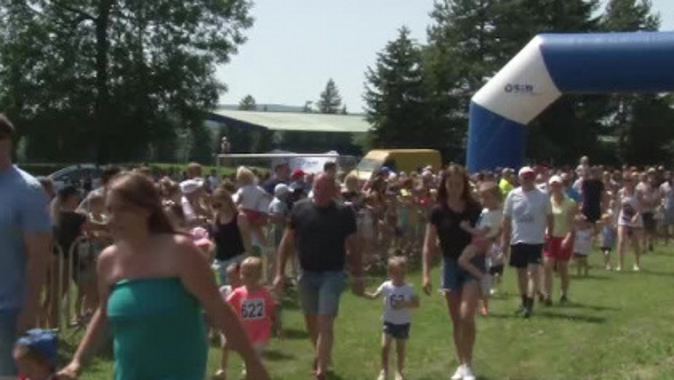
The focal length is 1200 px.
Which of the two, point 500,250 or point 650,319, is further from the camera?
point 500,250

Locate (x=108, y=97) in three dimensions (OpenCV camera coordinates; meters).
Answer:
(-8.82, -3.58, 46.01)

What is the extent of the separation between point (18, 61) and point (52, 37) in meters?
1.61

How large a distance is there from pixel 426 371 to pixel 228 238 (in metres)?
2.43

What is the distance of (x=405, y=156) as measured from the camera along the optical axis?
4525 cm

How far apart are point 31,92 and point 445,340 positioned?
3588cm

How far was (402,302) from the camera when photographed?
10.4 meters

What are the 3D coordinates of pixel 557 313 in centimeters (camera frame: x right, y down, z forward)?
(277, 155, 1514)

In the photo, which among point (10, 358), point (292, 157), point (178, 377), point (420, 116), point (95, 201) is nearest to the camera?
point (178, 377)

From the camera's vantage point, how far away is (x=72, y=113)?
151 feet

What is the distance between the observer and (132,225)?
5155 millimetres

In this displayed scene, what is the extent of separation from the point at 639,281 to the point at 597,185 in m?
2.85

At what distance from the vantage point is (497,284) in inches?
721

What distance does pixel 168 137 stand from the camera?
4779cm

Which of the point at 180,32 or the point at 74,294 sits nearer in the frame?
the point at 74,294

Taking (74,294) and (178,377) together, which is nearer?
(178,377)

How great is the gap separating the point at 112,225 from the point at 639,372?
267 inches

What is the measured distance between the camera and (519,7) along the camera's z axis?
6642 centimetres

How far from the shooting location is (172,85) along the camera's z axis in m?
46.8

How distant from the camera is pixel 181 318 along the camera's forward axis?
16.6ft

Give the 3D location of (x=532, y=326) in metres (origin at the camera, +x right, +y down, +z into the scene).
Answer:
(2.27, 1.59, 14.05)

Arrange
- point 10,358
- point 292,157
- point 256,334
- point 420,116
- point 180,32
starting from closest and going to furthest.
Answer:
point 10,358, point 256,334, point 292,157, point 180,32, point 420,116

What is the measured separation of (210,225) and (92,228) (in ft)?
4.42
